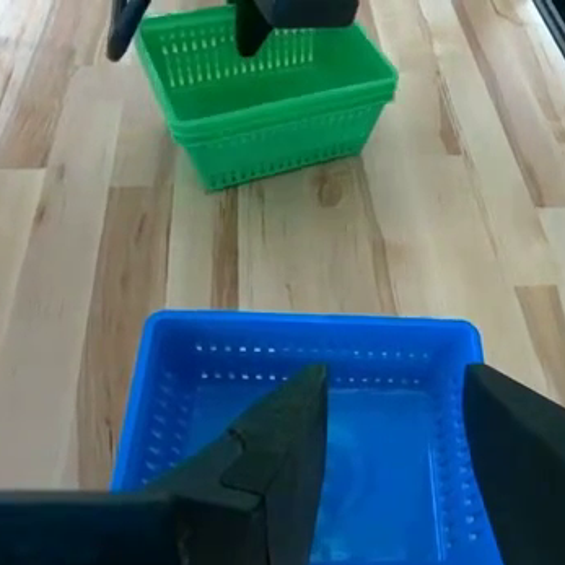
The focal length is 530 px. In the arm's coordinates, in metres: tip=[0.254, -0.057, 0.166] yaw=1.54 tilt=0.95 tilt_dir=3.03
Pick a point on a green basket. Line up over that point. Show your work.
Green basket: pixel (272, 113)
Going straight down, the gripper lands at: (339, 541)
Error right in the picture ~ -0.051 m
Error up in the picture ~ 0.237 m
Picture right, in the arm's axes = (cos(yaw), sin(yaw)) = (cos(1.54), sin(1.54)) = (0.031, 1.000)
Picture up, in the arm's axes = (-sin(yaw), cos(yaw)) = (-1.000, 0.031)
Move = error right * picture right + error up * picture up = -0.051 * (0.031, 1.000) + 0.237 * (-1.000, 0.031) = (-0.239, -0.044) m
Goal = tip + move = (0.254, -0.057) + (-0.239, -0.044) = (0.015, -0.101) m
Length of the move = sqrt((-0.239)**2 + (-0.044)**2) = 0.243 m
Already lined up (within 0.02 m)? 0.243 >= 0.02, so no
